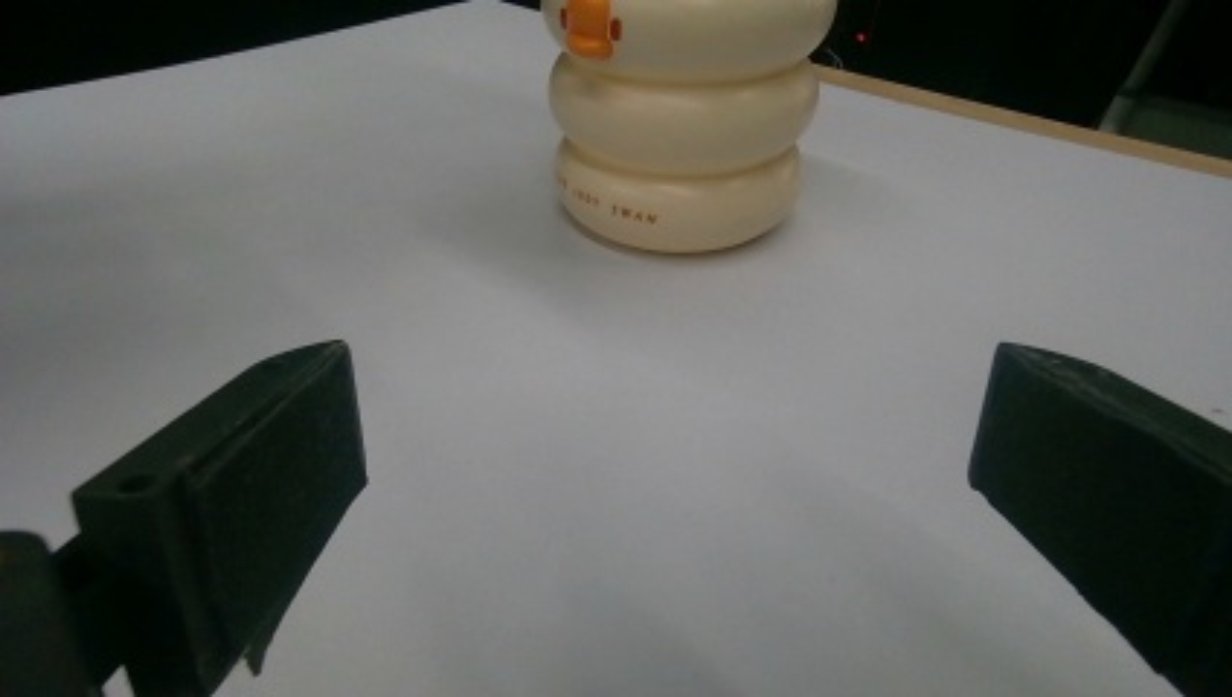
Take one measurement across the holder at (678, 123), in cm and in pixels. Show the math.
Real size ≈ 8.4 cm
Opposite edges: (562, 127), (803, 127)
Apparent size = 803 - 562 = 241 px
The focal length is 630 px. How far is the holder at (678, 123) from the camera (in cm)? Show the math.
Distance from the camera = focal length × real size / apparent size = 630 × 8.4 / 241 = 22.0 cm
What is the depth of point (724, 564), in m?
0.145
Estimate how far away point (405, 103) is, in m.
0.371
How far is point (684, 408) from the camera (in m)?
0.184
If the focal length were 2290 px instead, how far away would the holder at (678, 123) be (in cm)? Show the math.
Distance from the camera = focal length × real size / apparent size = 2290 × 8.4 / 241 = 79.8 cm
